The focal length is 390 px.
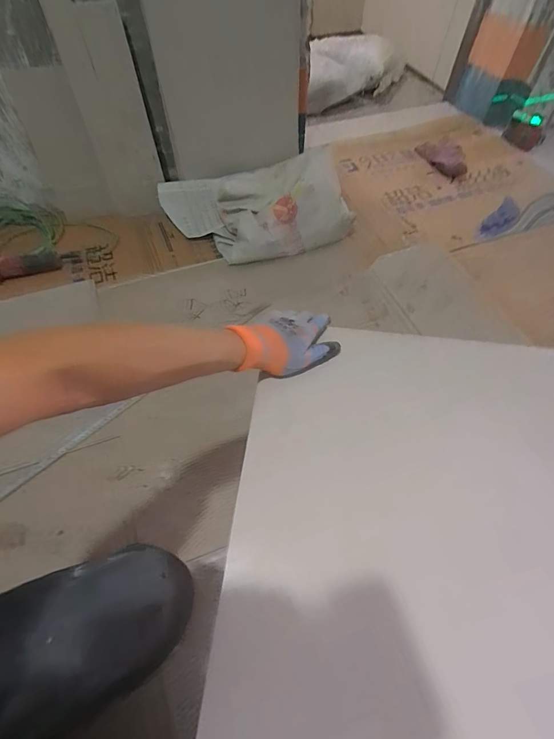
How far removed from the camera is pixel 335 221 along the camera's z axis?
1.125m

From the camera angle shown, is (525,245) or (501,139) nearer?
(525,245)

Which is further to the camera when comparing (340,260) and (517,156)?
(517,156)

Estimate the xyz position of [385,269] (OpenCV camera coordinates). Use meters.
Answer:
(0.314, -0.288, 1.112)

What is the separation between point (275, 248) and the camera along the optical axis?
109.1 cm

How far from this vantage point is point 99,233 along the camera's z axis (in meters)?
1.204

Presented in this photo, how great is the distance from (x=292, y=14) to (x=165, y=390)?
100.5 cm

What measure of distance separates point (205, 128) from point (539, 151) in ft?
3.795

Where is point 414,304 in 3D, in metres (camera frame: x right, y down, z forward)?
(0.382, -0.180, 1.068)

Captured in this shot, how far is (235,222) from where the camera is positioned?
1123 mm

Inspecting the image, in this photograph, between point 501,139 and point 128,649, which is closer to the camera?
point 128,649

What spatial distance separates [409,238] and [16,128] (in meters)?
1.156

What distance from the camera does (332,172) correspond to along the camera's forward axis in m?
1.074

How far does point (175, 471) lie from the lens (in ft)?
2.664

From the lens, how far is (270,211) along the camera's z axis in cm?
109.5

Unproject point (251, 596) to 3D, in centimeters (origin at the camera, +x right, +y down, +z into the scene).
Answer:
(-2.7, 23.2, 39.4)

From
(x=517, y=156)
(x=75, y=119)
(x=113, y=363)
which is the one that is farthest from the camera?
(x=517, y=156)

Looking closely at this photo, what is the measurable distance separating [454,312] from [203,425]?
0.737 meters

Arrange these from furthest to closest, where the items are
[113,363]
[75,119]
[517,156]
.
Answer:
1. [517,156]
2. [75,119]
3. [113,363]

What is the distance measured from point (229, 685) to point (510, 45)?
1.891 meters

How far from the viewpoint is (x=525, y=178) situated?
1312 millimetres

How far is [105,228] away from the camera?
3.939 feet

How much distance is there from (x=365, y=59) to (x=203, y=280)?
111.8cm
